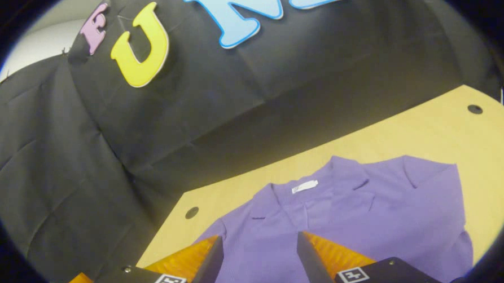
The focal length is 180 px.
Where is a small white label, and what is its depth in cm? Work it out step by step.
Pixel: (304, 186)
Endpoints: (291, 190), (318, 181)
Span in the image = sqrt((318 - 291)^2 + (190 - 181)^2) = 28 px
Physical span: about 5.6 cm
Depth = focal length * physical span / span in the image = 180 * 5.6 / 28 = 36.0 cm
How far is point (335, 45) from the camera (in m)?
0.306
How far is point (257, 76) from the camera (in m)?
0.394
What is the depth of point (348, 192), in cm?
25.9
